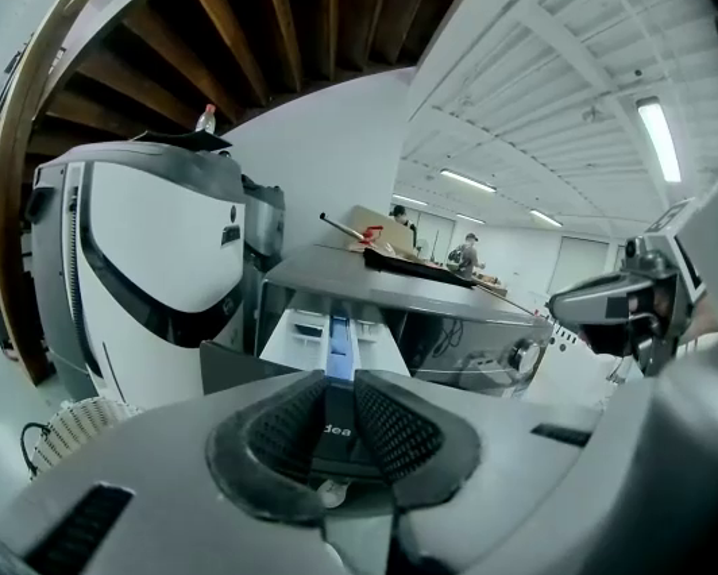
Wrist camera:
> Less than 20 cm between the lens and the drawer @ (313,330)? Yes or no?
no
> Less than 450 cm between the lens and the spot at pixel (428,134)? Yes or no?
yes
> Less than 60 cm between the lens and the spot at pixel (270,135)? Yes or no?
no
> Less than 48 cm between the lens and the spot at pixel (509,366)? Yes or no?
yes
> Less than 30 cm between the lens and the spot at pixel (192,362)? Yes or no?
no
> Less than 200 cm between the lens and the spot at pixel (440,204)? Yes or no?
no
